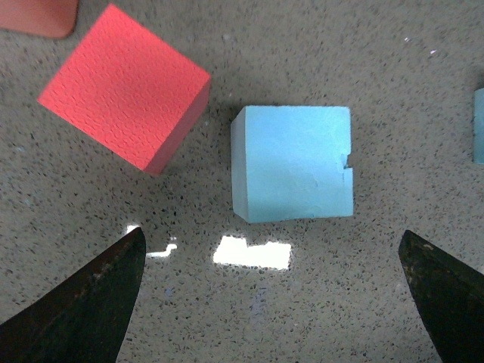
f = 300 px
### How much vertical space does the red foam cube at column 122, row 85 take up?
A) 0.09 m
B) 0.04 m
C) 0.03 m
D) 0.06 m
D

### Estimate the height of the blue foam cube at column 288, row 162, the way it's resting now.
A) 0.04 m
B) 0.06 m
B

